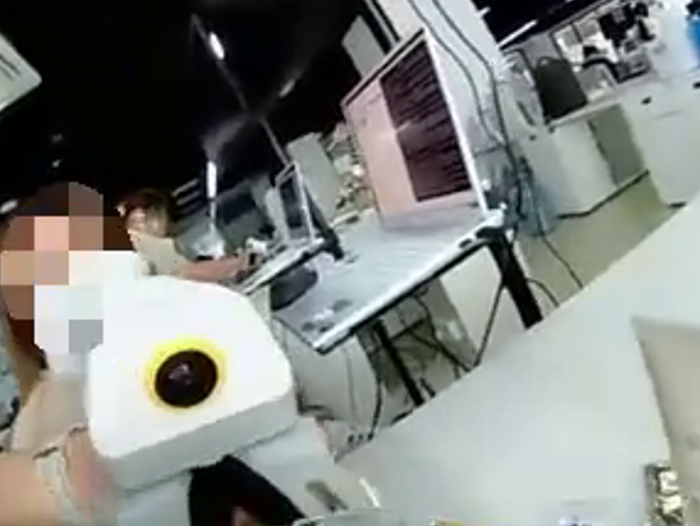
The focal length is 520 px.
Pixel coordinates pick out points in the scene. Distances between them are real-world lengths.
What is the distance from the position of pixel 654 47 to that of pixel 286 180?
225.6 centimetres

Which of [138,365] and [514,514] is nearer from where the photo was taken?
[138,365]

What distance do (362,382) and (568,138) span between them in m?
2.508

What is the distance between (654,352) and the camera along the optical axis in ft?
0.305

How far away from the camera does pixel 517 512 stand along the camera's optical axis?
0.307m

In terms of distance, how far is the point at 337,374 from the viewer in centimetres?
179.2

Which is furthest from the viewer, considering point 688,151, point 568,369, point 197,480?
point 688,151

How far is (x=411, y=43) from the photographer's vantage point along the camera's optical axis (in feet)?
1.927

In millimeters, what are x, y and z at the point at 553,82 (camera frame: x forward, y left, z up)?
(3300, -1419, 1296)

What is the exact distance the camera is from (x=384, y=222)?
0.861m

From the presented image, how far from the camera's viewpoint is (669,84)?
2.245 metres

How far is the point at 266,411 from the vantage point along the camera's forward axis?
0.596ft

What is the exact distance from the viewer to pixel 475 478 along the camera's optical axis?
370mm

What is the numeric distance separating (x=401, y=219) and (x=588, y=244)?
2.486 meters

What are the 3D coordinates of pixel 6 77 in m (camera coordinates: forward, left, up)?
(2.205, 1.844, 1.025)

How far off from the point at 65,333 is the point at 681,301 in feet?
1.647

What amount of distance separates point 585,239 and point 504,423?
292.2 centimetres

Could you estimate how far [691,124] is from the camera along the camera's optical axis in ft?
7.266

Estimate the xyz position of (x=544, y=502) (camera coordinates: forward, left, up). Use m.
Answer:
(0.302, -0.130, -0.159)

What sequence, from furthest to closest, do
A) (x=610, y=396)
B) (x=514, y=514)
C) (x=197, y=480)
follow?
(x=610, y=396), (x=514, y=514), (x=197, y=480)

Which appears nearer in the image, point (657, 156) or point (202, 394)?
point (202, 394)

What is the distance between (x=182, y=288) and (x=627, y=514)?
10.69 inches

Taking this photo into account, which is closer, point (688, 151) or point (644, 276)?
point (644, 276)
